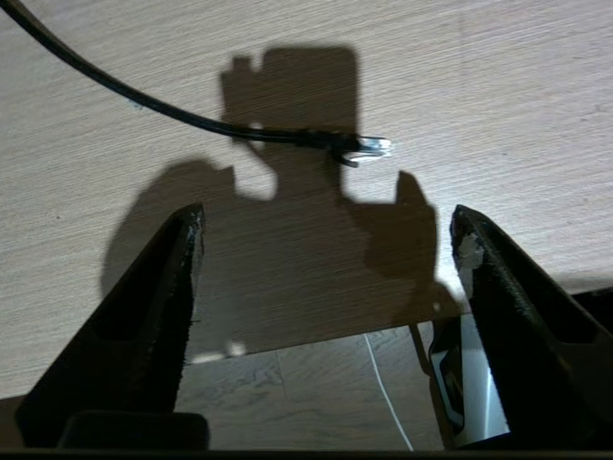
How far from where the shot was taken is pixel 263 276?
0.677 feet

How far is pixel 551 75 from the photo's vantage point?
0.183 m

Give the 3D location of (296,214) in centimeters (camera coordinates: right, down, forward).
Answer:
(-0.5, -0.8, 20.2)

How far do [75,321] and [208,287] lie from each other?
7.8cm

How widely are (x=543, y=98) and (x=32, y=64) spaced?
0.835 feet

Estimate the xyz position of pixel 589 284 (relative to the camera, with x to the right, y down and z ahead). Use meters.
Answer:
(0.126, 0.024, 0.187)

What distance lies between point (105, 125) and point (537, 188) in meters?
0.211

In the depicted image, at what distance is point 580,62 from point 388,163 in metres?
0.090

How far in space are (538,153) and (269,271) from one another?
0.134 m

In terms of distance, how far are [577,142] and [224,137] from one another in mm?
160

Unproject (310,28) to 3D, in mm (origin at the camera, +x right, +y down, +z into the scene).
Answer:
(1, -95, 196)

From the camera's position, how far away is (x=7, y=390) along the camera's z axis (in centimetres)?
22.7

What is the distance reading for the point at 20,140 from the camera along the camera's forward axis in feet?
0.718

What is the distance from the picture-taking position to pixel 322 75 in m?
0.196

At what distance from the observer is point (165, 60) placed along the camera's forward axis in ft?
0.672

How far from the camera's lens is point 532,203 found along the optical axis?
7.37 inches

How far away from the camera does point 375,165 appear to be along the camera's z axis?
0.642ft

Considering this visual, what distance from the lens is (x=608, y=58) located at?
17.9cm
